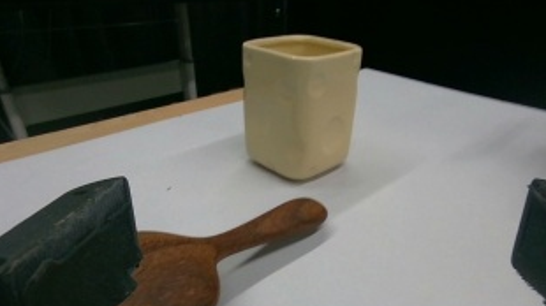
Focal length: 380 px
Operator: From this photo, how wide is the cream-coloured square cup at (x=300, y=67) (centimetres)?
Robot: 9.9
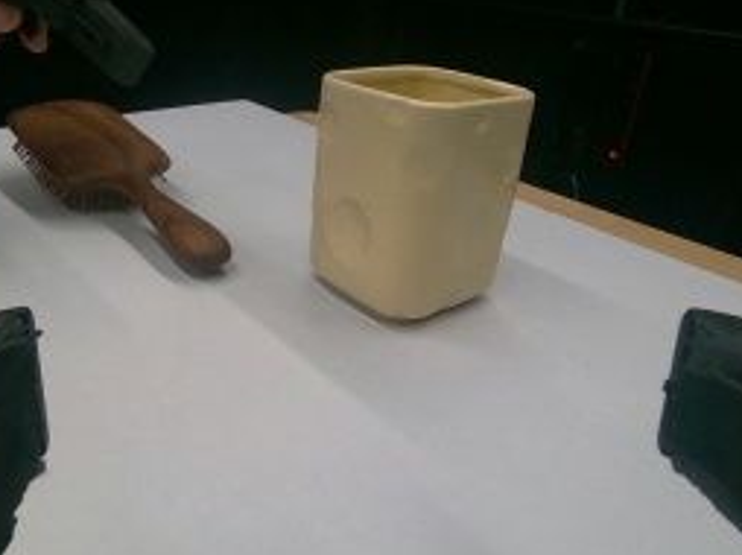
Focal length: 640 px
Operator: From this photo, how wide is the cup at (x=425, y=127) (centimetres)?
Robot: 9.8
